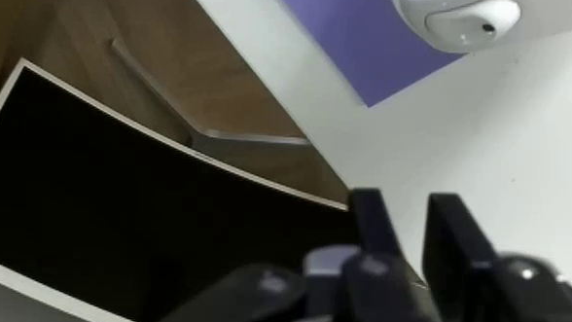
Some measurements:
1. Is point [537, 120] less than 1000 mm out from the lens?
Yes
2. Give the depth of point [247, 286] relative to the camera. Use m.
0.118 m
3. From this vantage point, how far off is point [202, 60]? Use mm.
1320 mm
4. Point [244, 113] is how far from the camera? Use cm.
139.0 cm
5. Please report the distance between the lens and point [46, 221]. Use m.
1.011 m
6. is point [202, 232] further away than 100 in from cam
No
